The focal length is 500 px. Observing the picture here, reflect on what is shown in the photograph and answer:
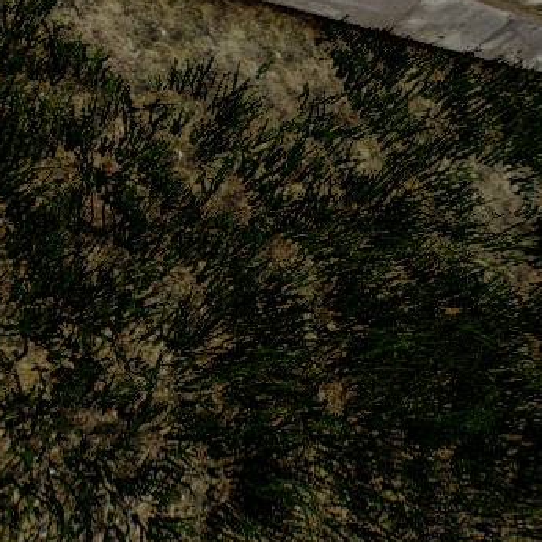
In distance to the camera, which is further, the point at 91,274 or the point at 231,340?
the point at 231,340

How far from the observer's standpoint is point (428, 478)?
11.0 ft

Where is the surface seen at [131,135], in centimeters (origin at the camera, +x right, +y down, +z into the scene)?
(-82, -80, 284)

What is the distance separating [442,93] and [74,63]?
12.0ft

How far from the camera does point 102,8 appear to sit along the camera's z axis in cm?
318

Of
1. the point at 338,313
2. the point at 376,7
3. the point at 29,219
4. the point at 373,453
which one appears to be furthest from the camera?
the point at 376,7

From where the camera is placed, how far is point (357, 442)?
317cm

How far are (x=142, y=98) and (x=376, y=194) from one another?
1.91m

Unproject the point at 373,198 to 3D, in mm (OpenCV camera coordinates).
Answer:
(768, -571, 3784)

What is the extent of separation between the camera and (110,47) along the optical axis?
313 cm

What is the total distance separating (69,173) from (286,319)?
1510mm

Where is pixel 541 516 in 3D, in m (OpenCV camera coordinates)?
(1.70, 1.49, 3.55)

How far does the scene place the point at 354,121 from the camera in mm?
4156

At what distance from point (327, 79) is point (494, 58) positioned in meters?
2.41

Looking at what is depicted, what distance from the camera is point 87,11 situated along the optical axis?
3113 mm

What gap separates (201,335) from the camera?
2665 millimetres

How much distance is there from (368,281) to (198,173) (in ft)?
4.24

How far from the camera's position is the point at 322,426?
2.81 meters

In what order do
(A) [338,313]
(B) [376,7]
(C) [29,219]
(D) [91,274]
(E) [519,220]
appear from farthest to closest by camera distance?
(E) [519,220] → (B) [376,7] → (A) [338,313] → (D) [91,274] → (C) [29,219]

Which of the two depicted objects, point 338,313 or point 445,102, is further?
point 445,102

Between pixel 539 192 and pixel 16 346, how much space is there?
16.7 feet

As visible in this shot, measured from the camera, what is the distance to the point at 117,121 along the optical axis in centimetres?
302

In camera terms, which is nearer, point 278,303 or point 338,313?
point 278,303
